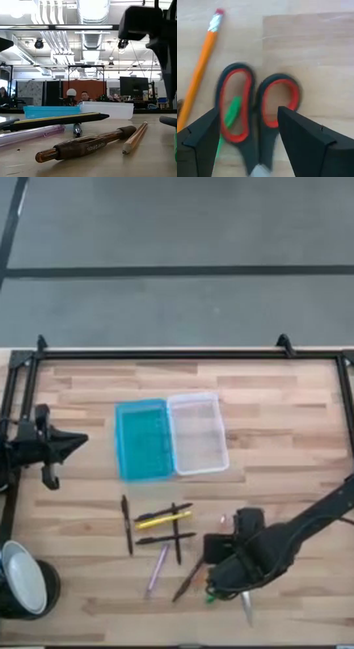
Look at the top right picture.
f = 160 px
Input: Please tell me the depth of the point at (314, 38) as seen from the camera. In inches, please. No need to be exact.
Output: approximately 6 inches
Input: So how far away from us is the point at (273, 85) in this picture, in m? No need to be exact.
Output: approximately 0.15 meters
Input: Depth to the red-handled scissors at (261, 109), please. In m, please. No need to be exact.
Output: approximately 0.15 meters
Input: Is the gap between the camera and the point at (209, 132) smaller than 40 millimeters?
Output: no
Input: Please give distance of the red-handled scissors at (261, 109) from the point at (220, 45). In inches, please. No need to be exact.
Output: approximately 3 inches
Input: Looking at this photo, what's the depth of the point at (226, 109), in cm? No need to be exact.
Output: approximately 15 centimeters
